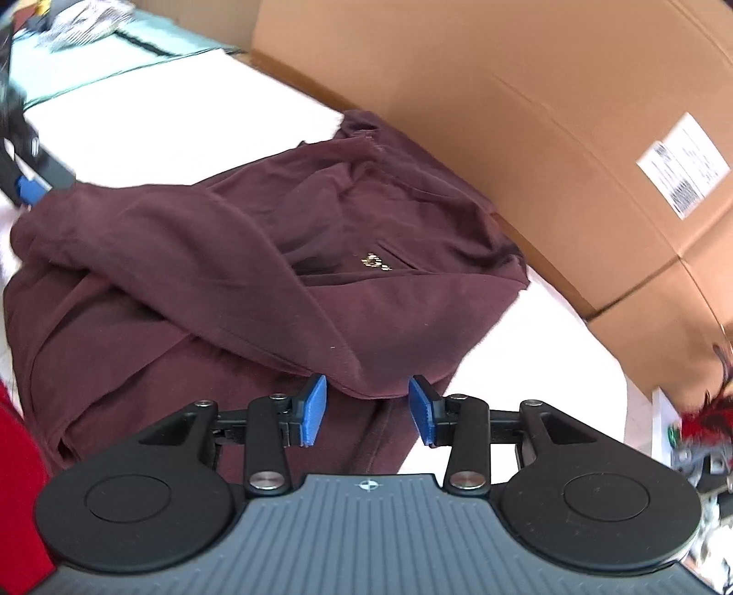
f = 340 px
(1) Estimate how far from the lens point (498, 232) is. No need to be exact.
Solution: 11 in
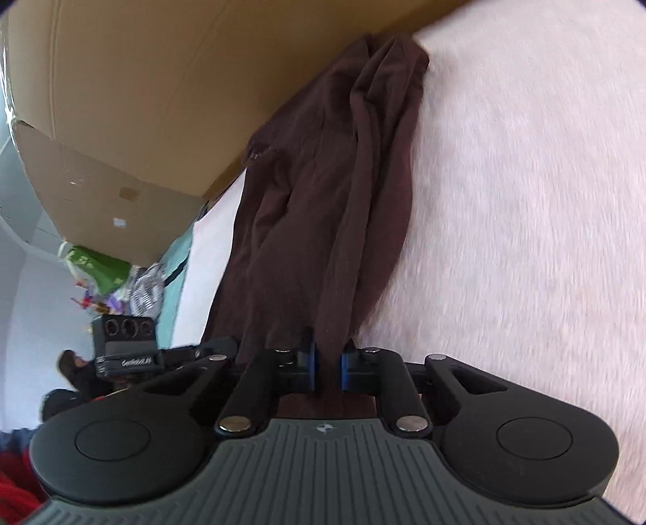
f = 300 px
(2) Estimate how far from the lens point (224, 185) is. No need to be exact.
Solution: 19 in
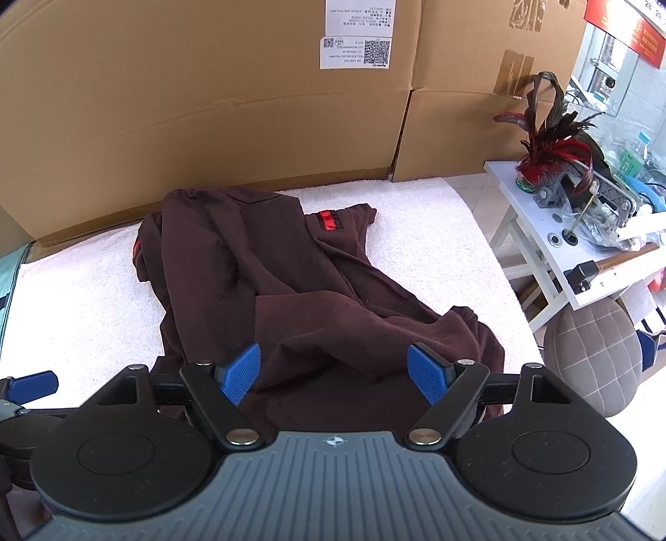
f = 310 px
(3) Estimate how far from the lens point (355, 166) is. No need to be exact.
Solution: 15 in
